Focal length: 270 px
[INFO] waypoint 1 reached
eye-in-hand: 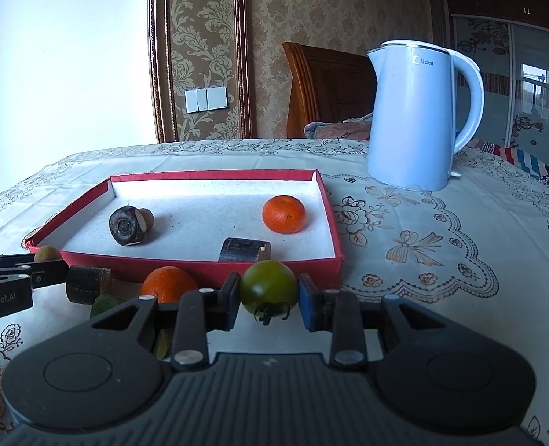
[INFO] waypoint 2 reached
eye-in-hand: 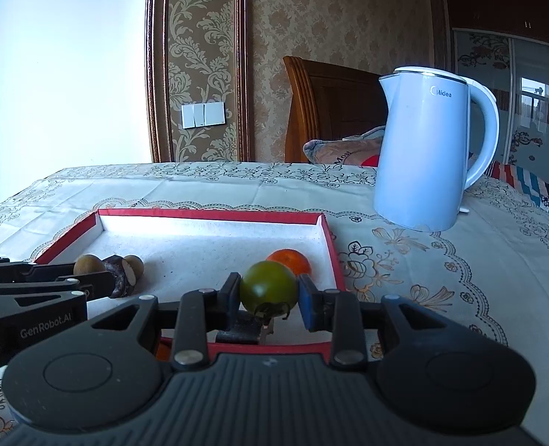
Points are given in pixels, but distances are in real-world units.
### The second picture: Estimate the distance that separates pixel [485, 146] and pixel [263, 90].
roughly 101 cm

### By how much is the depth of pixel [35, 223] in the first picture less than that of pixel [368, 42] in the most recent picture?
111 cm

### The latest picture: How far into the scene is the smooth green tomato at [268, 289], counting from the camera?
roughly 13 cm

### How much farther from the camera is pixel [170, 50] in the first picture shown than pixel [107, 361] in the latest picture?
76 cm

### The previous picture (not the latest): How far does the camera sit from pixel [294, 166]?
roughly 48 cm

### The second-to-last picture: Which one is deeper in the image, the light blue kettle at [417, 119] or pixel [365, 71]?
pixel [365, 71]

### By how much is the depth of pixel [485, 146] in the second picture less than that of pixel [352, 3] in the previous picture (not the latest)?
92 cm

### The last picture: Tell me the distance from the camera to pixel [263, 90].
roughly 113 cm

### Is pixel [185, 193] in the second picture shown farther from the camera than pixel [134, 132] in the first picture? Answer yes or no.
no

